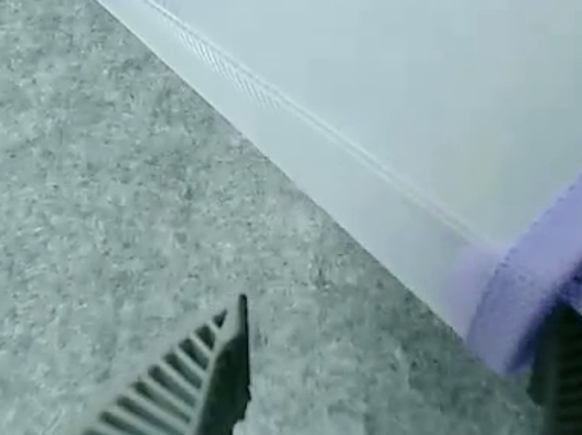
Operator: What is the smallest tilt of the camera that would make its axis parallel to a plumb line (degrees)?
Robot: 17 degrees
